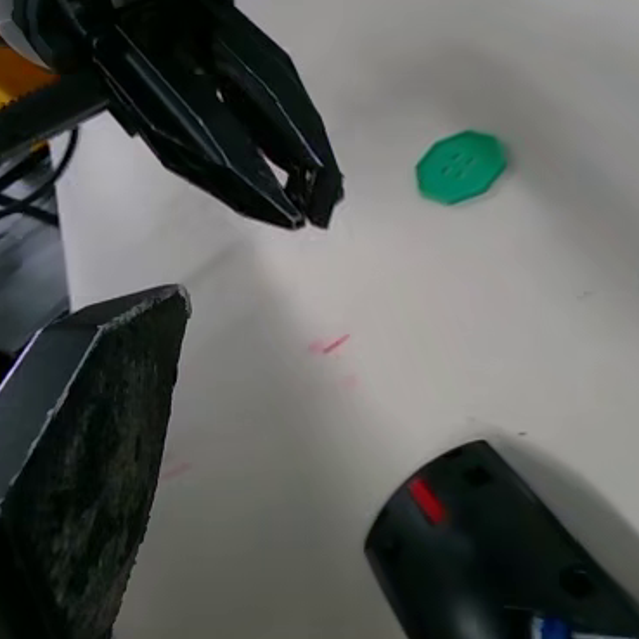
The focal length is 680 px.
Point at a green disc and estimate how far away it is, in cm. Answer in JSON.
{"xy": [464, 163], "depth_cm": 33.6}
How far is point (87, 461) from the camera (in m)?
0.07
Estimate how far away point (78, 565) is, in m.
0.07
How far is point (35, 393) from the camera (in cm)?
6.4
